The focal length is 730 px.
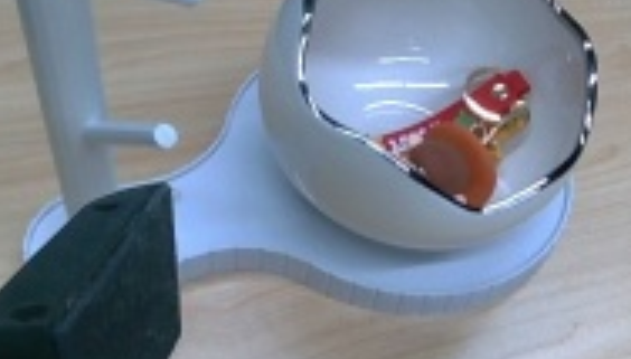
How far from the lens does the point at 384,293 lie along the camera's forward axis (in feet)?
0.975

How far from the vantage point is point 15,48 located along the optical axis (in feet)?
1.256

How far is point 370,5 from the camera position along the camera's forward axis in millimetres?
316

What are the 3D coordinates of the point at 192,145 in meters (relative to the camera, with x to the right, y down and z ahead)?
(-0.058, -0.016, 0.355)

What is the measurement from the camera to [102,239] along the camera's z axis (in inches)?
3.32

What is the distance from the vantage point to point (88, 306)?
73 mm

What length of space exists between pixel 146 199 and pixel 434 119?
25.7cm

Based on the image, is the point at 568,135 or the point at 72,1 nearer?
the point at 72,1

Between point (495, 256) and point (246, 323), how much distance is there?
0.362 ft

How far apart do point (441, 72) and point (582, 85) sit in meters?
0.069

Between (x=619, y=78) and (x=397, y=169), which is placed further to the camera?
(x=619, y=78)

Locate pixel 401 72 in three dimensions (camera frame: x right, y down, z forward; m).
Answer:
(0.040, -0.050, 0.339)

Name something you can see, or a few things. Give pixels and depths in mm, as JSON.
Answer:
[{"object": "white egg-shaped bowl", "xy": [374, 149], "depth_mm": 242}, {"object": "white stand", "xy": [307, 233], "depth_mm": 310}]

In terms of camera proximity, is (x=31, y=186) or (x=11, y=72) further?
(x=11, y=72)

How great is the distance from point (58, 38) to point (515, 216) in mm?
169

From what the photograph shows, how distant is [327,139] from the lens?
0.251m

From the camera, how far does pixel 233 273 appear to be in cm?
31.0

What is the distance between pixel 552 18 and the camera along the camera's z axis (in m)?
0.309
